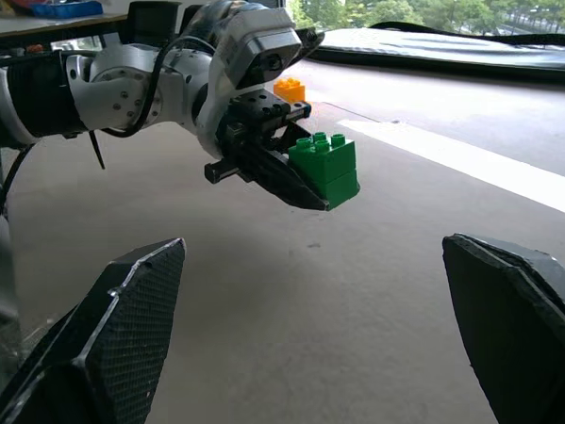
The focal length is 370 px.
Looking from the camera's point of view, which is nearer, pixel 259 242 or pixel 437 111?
pixel 259 242

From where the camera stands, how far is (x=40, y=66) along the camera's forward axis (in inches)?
10.75

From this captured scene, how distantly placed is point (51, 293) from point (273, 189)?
171 mm

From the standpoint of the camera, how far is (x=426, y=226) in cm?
28.4

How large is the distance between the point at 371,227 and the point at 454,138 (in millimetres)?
208

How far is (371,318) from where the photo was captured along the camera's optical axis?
21.5cm

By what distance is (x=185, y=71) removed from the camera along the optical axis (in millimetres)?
288

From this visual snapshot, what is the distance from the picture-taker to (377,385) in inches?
7.13

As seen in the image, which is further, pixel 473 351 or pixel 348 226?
pixel 348 226

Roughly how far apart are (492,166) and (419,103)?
0.665ft

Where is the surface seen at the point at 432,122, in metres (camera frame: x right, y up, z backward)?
(0.188, 0.113, -0.466)

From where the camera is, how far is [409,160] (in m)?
0.380

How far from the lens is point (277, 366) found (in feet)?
0.635

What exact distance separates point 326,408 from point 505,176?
27.8 cm

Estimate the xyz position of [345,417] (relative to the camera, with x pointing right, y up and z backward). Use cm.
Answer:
(2.9, -9.4, -17.0)

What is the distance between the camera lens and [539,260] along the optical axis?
0.072 meters

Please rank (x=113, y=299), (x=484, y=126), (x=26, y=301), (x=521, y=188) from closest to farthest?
(x=113, y=299), (x=26, y=301), (x=521, y=188), (x=484, y=126)

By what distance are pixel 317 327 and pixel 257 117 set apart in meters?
0.139

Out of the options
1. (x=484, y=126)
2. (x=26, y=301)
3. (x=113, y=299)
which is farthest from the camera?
(x=484, y=126)

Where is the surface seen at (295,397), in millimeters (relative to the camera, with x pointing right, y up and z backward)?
(6, -89, -179)

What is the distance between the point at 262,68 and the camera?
0.236 m

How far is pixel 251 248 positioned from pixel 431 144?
0.251m

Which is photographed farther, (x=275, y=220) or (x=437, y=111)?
(x=437, y=111)
